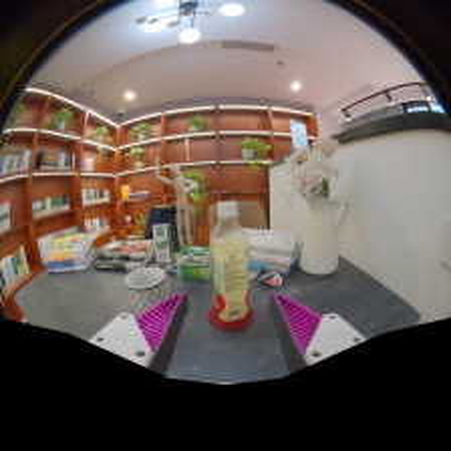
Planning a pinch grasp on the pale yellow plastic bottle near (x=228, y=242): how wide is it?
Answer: roughly 5.2 cm
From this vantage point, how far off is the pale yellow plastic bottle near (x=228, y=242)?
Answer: 25.0 cm, roughly.
